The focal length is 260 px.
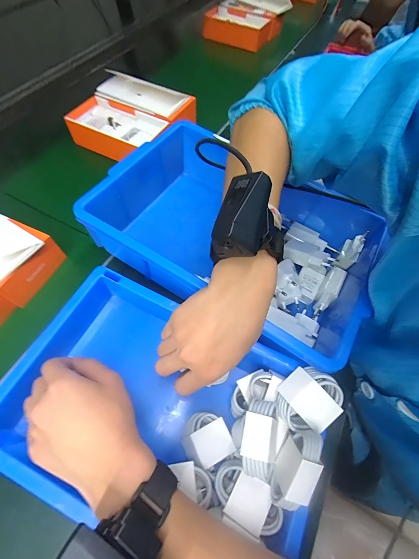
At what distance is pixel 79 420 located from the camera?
0.213 meters

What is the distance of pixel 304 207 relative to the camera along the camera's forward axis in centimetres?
40.3

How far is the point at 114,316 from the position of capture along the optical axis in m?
0.354

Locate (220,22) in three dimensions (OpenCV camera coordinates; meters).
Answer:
(0.032, -0.755, 0.764)

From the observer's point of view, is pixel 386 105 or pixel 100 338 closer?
pixel 386 105

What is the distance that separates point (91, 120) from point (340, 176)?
0.524 metres

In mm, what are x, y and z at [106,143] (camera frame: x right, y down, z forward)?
(-196, -258, 495)

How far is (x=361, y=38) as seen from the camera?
0.657 metres

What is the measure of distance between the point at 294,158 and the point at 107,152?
40.3 centimetres

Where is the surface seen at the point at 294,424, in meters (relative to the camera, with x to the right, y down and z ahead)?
(0.084, 0.144, 0.257)

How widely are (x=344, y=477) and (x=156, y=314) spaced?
39.1 centimetres

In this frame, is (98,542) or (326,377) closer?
(98,542)

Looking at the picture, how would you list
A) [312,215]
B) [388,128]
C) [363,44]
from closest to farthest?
[388,128] → [312,215] → [363,44]

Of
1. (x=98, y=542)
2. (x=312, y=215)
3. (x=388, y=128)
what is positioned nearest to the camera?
(x=98, y=542)

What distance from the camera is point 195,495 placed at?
0.786 feet

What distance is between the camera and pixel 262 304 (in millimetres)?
226

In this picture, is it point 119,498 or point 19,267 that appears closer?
point 119,498

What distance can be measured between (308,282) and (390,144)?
226mm

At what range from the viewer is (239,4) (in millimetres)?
792

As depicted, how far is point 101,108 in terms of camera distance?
0.539 m

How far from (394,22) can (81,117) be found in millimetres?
906

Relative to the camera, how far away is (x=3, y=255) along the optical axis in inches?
13.13

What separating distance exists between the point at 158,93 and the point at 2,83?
74.0cm
